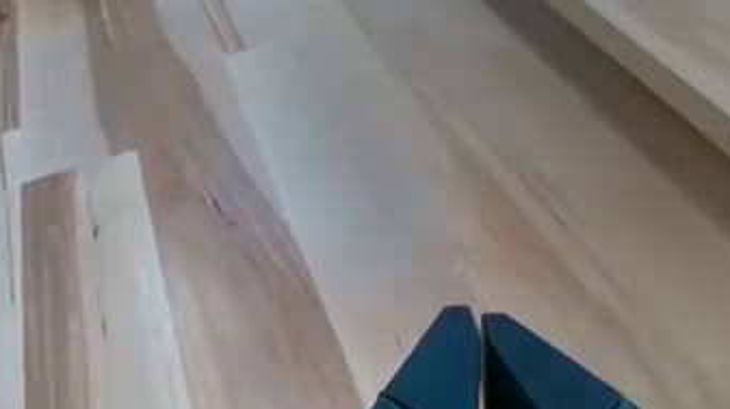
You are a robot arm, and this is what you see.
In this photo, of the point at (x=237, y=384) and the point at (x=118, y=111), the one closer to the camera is the point at (x=237, y=384).
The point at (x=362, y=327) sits 21 cm from the camera.
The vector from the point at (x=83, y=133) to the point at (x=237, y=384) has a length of 15 cm.
